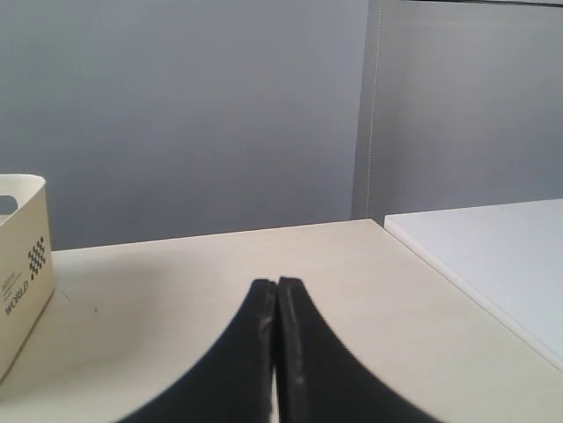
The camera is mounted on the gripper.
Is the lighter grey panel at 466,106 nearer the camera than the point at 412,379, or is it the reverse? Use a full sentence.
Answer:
Between the lighter grey panel at 466,106 and the point at 412,379, the one that comes first in depth is the point at 412,379.
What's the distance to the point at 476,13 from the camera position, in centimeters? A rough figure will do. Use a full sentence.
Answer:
Seen from the camera, the point at 476,13 lies at a depth of 103 centimeters.
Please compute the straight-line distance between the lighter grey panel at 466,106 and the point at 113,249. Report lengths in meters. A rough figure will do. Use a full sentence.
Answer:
Measured in 3D, the distance from the lighter grey panel at 466,106 to the point at 113,249 is 0.90 meters.
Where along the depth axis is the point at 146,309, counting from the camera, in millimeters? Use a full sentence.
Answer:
The depth of the point at 146,309 is 515 millimeters.
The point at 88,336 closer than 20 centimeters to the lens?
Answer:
no
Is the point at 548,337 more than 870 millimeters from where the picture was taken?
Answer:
no
